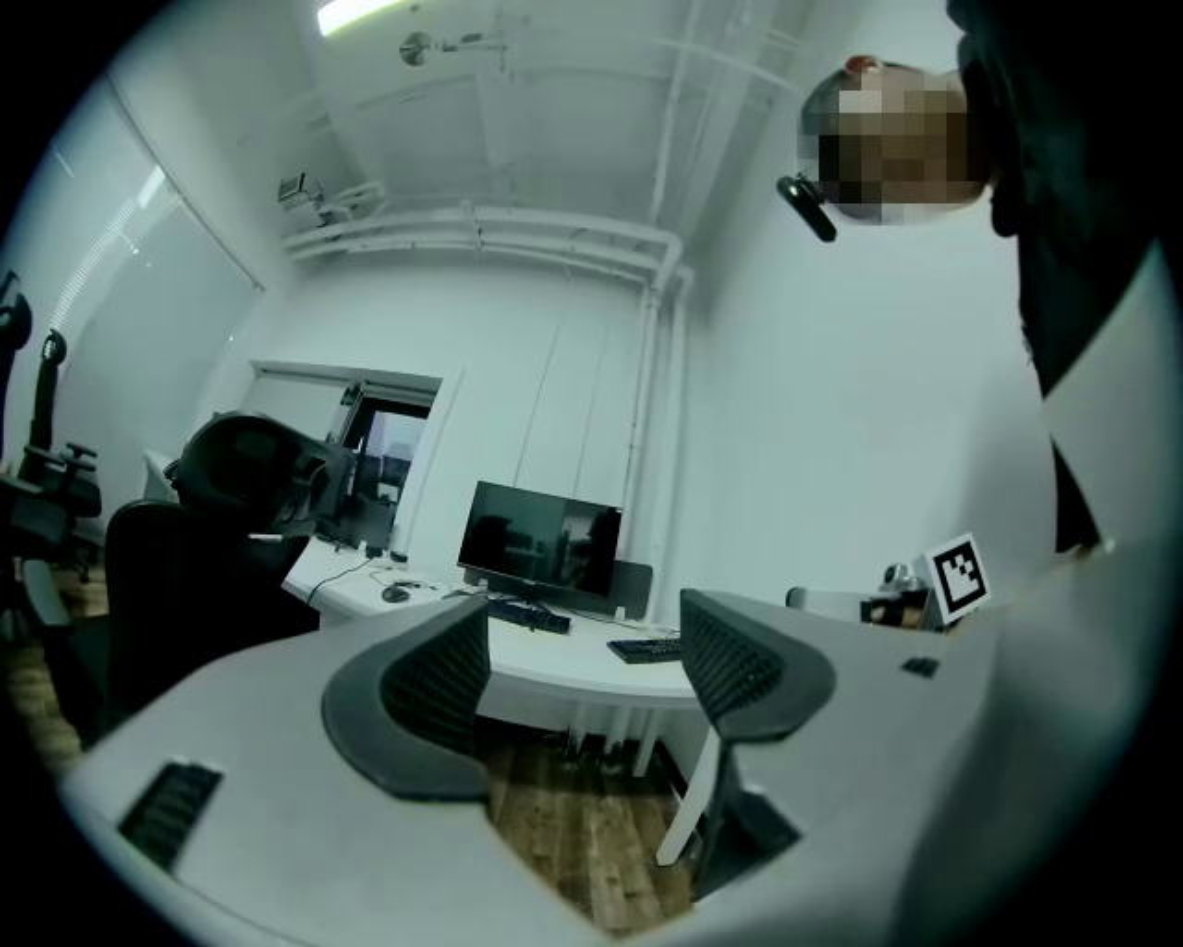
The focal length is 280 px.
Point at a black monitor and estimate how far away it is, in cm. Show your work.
Pixel: (520, 533)
Edges: (467, 525), (614, 554)
Size in pixels = √((614 - 467)² + (554 - 525)²) = 150 px
Actual size ≈ 60.7 cm
Depth = focal length × actual size / size in pixels = 280 × 60.7 / 150 = 113.3 cm
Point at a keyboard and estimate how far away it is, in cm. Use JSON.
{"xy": [647, 650], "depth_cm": 72.8}
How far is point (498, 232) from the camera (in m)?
1.441
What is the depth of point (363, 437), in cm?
159.9
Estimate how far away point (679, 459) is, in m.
1.461
